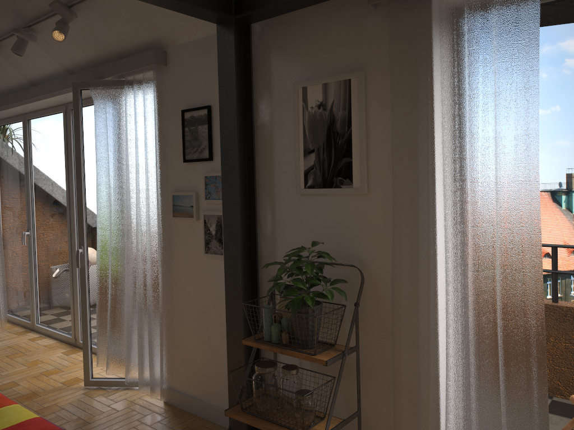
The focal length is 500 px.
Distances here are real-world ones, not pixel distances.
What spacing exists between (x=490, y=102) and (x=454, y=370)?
1.09 m

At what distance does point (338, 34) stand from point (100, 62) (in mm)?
2082

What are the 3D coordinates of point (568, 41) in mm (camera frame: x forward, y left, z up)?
(1999, -1134, 616)

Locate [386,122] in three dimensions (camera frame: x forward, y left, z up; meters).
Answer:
(2.27, -0.45, 0.33)

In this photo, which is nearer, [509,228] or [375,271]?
[509,228]

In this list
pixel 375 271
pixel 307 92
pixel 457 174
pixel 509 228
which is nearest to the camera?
pixel 509 228

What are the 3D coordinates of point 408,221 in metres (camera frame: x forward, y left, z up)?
(2.19, -0.54, -0.12)

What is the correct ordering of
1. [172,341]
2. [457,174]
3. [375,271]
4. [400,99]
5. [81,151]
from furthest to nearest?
1. [81,151]
2. [172,341]
3. [375,271]
4. [400,99]
5. [457,174]

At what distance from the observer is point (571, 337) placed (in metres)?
2.03

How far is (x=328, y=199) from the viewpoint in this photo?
97.9 inches

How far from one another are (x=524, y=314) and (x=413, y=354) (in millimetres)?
521

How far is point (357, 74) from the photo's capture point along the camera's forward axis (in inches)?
91.4

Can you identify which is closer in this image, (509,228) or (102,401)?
(509,228)

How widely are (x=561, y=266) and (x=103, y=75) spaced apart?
3.11 m

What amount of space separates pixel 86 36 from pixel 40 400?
2.57 metres

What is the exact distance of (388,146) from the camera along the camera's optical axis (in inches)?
89.2

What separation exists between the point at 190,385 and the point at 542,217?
2350mm

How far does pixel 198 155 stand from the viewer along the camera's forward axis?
10.1ft

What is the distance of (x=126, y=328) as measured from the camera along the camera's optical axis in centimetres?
347

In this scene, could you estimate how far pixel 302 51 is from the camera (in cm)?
255

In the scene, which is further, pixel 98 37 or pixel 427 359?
pixel 98 37

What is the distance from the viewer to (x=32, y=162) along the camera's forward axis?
5097 mm

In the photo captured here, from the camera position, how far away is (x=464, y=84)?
2.02m
